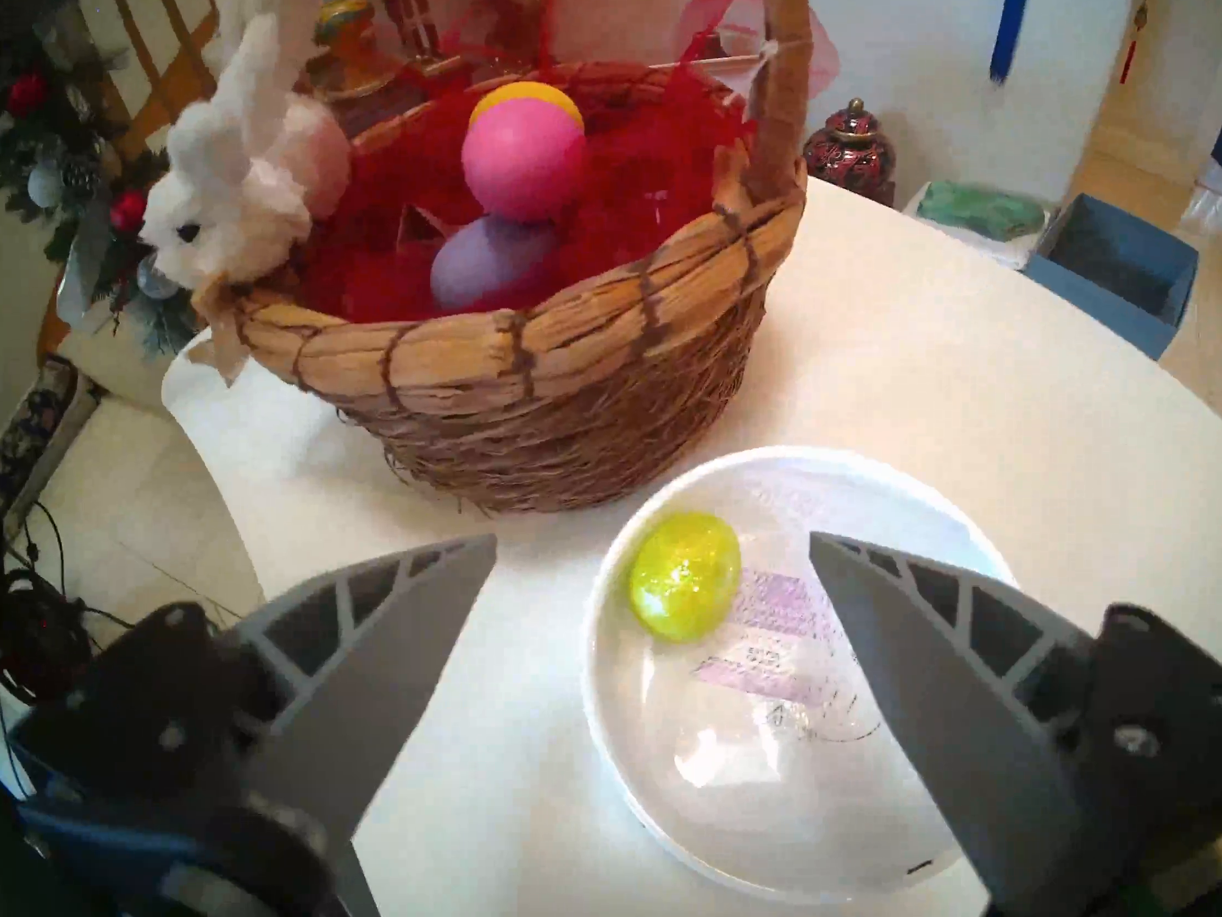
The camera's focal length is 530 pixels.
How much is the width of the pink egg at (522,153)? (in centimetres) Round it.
4 cm

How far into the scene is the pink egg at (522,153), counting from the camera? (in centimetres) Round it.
The depth is 16 cm.

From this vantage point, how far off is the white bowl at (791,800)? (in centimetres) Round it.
15 cm.

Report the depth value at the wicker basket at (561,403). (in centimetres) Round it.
17 cm from the camera.

